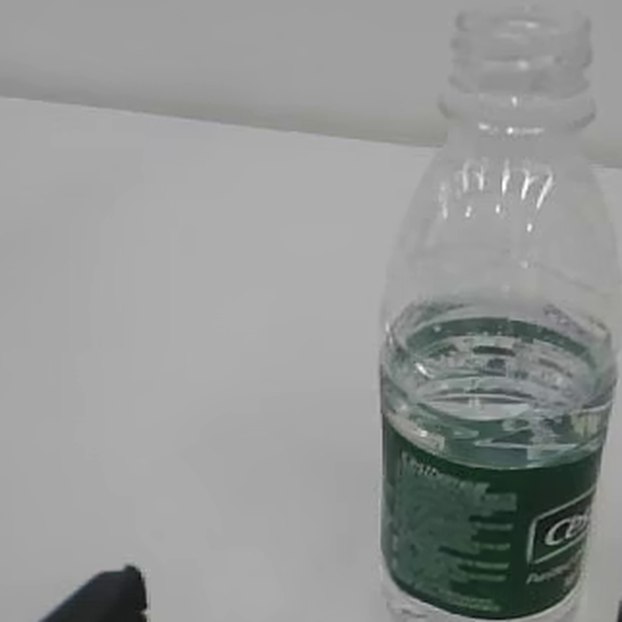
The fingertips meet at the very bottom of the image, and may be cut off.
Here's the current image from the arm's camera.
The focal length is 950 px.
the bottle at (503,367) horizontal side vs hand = right
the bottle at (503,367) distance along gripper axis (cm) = 11.4
